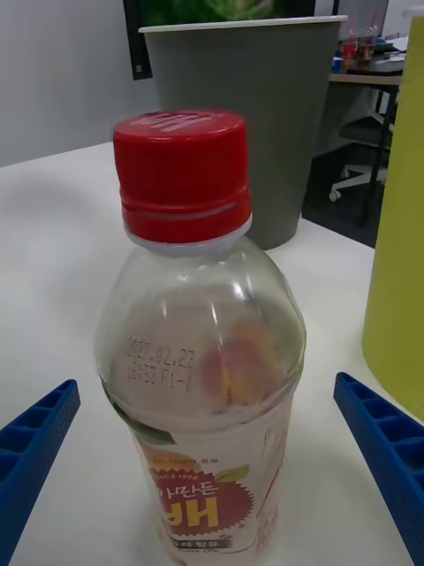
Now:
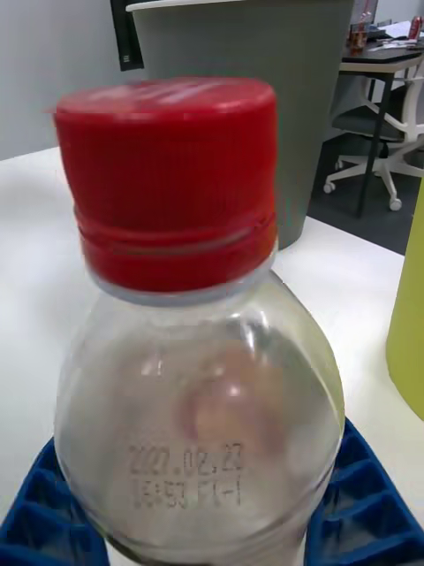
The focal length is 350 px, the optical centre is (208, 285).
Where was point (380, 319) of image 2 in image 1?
[359, 308]
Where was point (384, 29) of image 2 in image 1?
[392, 42]
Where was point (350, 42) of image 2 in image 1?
[357, 54]
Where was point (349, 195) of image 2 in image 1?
[353, 204]
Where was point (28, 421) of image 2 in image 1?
[45, 385]
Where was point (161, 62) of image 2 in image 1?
[169, 77]
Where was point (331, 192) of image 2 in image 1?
[336, 200]
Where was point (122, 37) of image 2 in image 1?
[135, 48]
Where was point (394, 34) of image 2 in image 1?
[401, 47]
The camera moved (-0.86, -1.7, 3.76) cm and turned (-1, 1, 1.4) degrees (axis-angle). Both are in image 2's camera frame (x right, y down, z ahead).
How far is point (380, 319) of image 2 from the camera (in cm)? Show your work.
Same point in image 1: (359, 308)
Lens distortion: small
Without the rotation = (359, 308) rotated by (1, -1, -1.4) degrees = (352, 298)
Parallax in x = 352 − 380 = -28 px
Pixels from centre = 352 − 208 = 144 px
Depth = (focal length × move right − pixels from centre × move ahead) ÷ parallax = (350 × (-0.86) − 144 × 3.76) ÷ (-28) = (-301 − 541.44) ÷ (-28) = -842.44 ÷ (-28) = 30.1 cm
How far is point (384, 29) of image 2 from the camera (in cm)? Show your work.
Same point in image 1: (392, 42)
Lens distortion: too large to triangulate
Estimated depth ≈ 245.2 cm
